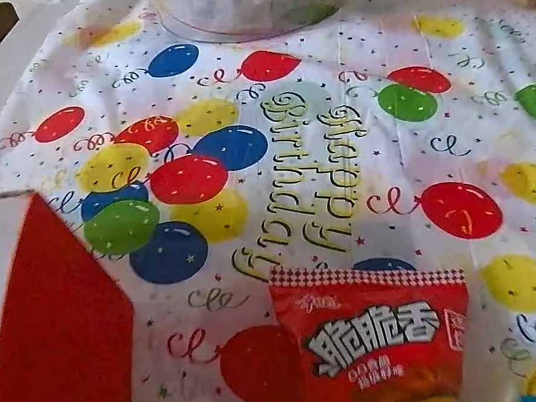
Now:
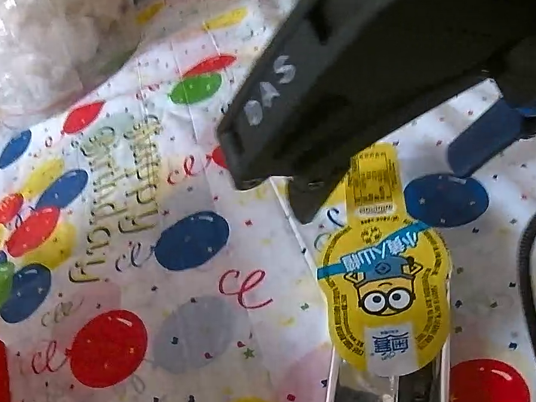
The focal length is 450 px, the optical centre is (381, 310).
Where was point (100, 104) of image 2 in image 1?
[292, 62]
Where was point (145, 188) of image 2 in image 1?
[339, 199]
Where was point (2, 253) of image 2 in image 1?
[141, 187]
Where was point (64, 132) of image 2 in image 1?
[241, 73]
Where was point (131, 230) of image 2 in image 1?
[318, 242]
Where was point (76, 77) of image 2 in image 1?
[268, 14]
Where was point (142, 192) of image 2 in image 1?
[334, 202]
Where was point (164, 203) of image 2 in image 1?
[360, 228]
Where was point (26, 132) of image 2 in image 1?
[190, 47]
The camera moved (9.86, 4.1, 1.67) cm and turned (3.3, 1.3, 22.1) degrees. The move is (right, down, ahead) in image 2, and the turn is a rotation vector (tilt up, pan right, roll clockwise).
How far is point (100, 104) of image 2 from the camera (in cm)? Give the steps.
In image 1: (292, 62)
Lens distortion: too large to triangulate
Depth by eye ~ 30.1 cm
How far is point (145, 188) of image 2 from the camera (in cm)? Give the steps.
In image 1: (339, 199)
Lens distortion: too large to triangulate
Depth by eye ~ 25.0 cm
